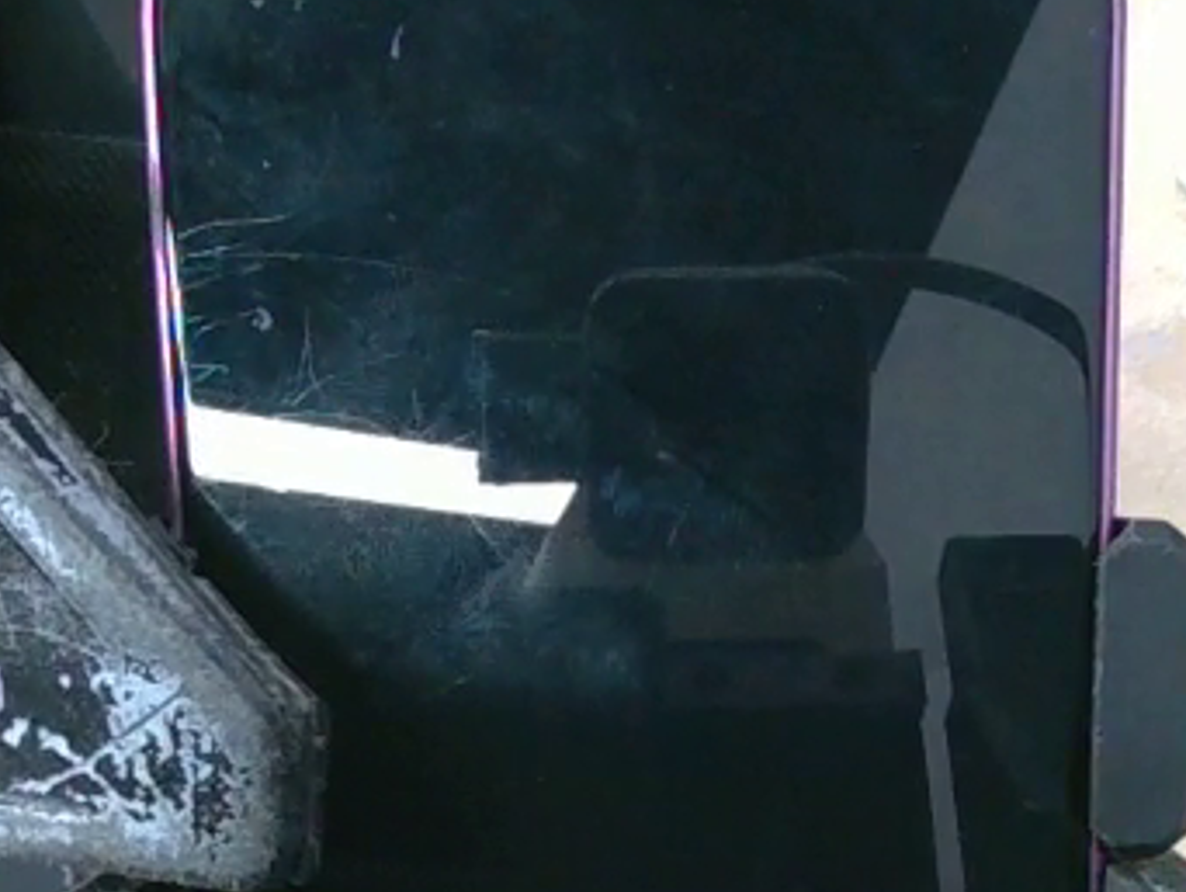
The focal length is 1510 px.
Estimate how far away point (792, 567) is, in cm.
10.8
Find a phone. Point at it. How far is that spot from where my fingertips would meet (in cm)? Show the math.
Where the fingertips would meet: pixel (660, 817), depth ≈ 15.0 cm
Phone: pixel (632, 102), depth ≈ 10.4 cm
Ahead = object depth - fingertip depth = 10.4 - 15.0 = -4.6 cm
Right of the fingertips ≈ -0.1 cm
Down from the fingertips ≈ -5.4 cm
Distance = √(ahead² + right² + down²) = √((-4.6)² + (-0.1)² + (-5.4)²) = 7.1 cm
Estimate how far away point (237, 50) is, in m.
0.10
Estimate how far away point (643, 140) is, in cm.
10.5
